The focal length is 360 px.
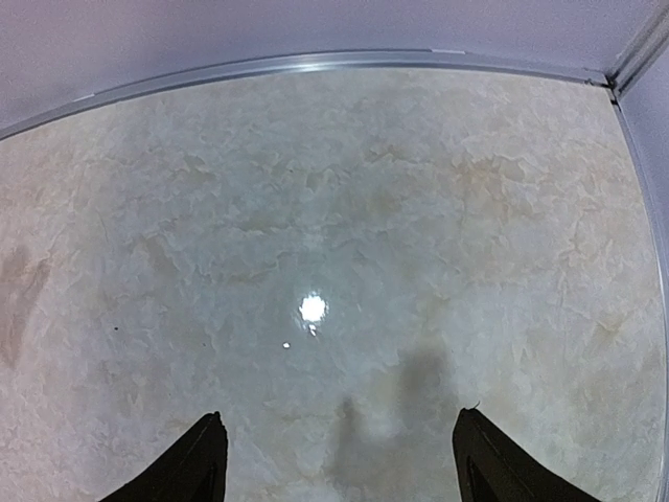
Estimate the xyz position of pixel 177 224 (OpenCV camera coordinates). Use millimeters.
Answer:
(-160, -25, 334)

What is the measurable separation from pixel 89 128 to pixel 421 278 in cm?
45.6

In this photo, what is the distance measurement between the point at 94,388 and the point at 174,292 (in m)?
0.146

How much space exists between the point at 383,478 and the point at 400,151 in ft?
1.003

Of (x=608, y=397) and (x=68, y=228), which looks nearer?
(x=608, y=397)

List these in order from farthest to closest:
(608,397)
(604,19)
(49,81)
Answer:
(49,81)
(604,19)
(608,397)

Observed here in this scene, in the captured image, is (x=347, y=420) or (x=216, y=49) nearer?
(x=347, y=420)

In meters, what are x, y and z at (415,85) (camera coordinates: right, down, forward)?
(0.088, -0.182, 0.359)

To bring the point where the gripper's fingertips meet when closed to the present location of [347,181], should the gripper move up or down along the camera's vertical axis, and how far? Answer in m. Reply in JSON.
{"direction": "up", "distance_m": 0.117}

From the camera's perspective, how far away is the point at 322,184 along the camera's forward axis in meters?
0.335

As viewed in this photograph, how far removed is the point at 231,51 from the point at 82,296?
336 millimetres

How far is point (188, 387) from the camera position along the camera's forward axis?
293 millimetres

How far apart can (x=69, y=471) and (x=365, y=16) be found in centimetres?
61.6

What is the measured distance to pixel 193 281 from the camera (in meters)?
0.318

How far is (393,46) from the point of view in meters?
0.384

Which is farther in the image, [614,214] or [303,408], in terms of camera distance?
[614,214]

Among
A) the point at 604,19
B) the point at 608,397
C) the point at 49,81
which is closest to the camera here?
the point at 608,397

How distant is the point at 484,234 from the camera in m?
0.313

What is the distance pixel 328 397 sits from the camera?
0.286 m

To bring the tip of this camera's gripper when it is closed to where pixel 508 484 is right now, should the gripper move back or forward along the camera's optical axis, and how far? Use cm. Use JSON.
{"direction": "back", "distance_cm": 3.6}

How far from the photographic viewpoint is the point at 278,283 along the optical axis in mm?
313

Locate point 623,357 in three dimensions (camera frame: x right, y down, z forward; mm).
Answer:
(295, 110, 271)

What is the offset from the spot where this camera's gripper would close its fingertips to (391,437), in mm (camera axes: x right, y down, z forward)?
(46, 108, 180)

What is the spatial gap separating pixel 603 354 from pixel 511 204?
0.593 ft

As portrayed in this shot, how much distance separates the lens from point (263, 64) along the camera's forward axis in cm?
38.6

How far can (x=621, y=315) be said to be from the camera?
28.2 cm

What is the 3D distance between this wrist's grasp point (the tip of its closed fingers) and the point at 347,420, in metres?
0.208
